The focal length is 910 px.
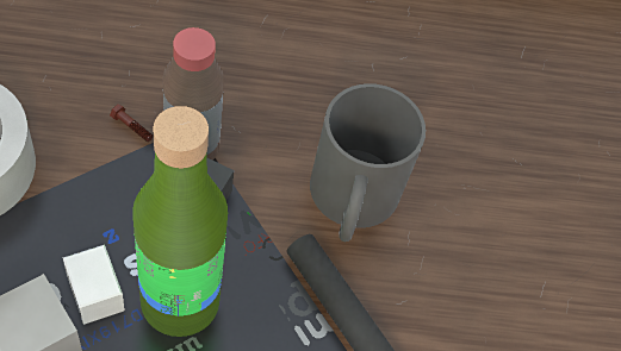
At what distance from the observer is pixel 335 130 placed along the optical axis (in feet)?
2.433

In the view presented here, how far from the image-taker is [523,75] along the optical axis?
0.854 meters

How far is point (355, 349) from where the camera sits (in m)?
0.675

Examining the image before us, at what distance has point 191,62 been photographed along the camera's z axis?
25.63 inches

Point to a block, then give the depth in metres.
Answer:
[94,284], 0.655 metres

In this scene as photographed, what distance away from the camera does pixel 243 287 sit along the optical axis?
2.314ft

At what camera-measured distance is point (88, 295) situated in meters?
0.650

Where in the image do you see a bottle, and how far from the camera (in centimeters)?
(196, 81), 66.8 centimeters

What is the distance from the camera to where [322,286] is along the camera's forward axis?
2.264 feet
